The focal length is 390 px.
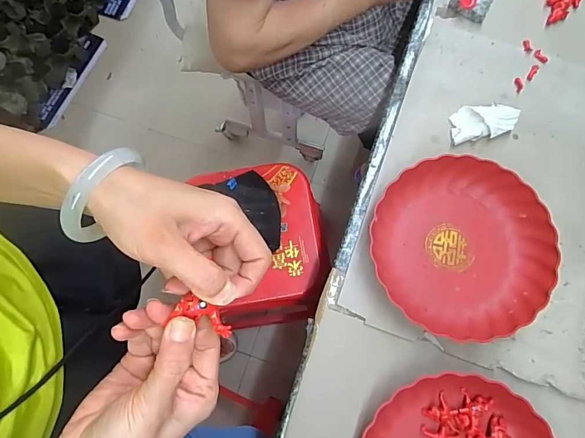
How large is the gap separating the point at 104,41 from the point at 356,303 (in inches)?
60.72

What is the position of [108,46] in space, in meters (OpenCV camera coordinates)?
(-0.733, -0.685, 1.551)

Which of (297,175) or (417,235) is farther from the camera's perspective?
(297,175)

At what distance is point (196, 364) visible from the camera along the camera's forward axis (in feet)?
0.871

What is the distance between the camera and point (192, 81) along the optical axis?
1.505 m

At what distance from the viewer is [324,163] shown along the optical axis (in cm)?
135.9

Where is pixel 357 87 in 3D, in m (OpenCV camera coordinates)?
(0.121, -0.247, 0.728)

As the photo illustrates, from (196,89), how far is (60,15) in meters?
0.546

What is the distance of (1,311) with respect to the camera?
33.8cm

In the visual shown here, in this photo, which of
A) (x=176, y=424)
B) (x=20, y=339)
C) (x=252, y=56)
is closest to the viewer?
(x=176, y=424)

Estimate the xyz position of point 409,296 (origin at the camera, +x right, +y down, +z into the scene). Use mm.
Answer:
(163, 108, 541)

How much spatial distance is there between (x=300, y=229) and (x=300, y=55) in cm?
34.0

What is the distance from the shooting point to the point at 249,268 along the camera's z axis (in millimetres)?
253

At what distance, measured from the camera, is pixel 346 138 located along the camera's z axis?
132.2 cm

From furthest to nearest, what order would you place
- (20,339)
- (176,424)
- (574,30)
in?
1. (574,30)
2. (20,339)
3. (176,424)

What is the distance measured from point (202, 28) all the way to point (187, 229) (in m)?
0.820

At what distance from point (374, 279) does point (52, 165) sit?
0.430 meters

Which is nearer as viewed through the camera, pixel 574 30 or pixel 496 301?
pixel 496 301

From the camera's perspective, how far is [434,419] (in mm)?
500

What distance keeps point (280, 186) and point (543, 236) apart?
0.493 m

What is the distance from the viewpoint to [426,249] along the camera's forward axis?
1.841 ft

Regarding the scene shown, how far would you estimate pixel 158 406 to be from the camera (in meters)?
0.226
